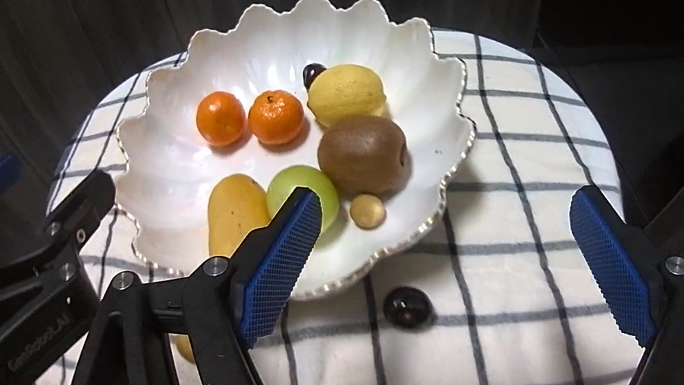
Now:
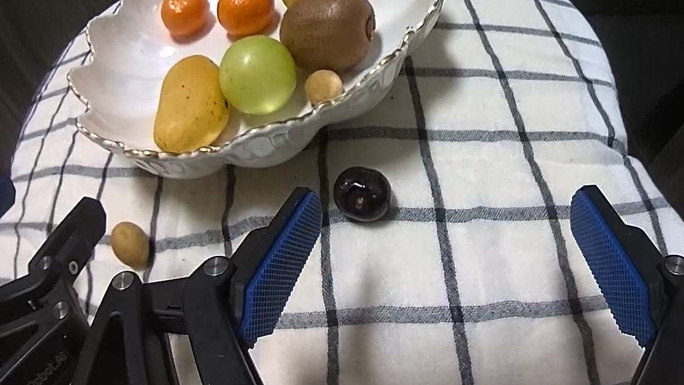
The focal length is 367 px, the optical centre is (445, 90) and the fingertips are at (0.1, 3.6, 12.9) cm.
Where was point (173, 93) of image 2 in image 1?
[223, 220]
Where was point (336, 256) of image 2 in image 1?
[386, 356]
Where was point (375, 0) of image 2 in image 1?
[403, 119]
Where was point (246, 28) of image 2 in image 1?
[279, 140]
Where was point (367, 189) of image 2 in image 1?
[414, 309]
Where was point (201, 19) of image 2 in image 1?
[237, 133]
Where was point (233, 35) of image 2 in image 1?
[267, 145]
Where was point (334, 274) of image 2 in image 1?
[386, 371]
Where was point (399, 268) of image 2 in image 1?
[440, 364]
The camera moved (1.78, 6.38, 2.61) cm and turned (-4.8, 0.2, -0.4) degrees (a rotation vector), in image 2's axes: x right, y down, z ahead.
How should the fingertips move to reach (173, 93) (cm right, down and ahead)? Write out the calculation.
Match in image 1: (223, 220)
Lens distortion: too large to triangulate
Depth by eye ≈ 17.3 cm
Right of the camera ≈ -16.1 cm
Down from the camera ≈ 0.2 cm
From the fingertips = (right, down, depth) − fingertips = (-16.1, 0.2, 17.3) − (0.1, 3.6, 12.9) = (-16.2, -3.4, 4.4) cm
Is that point where the fingertips would close? no
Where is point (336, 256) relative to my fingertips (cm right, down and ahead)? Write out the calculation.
Match in image 1: (386, 356)
Lens distortion: too large to triangulate
Depth by eye ≈ 16.6 cm
Right of the camera ≈ -5.5 cm
Down from the camera ≈ 8.4 cm
From the fingertips = (right, down, depth) − fingertips = (-5.5, 8.4, 16.6) − (0.1, 3.6, 12.9) = (-5.6, 4.8, 3.7) cm
Is that point where the fingertips would close? no
